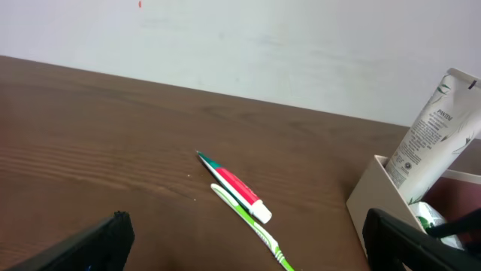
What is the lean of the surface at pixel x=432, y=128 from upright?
roughly 10 deg
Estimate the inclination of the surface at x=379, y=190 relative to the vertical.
roughly 0 deg
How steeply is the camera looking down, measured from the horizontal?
roughly 32 deg
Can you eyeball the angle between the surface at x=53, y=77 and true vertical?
roughly 90 deg
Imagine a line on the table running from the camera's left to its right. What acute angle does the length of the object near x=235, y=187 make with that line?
roughly 45 deg
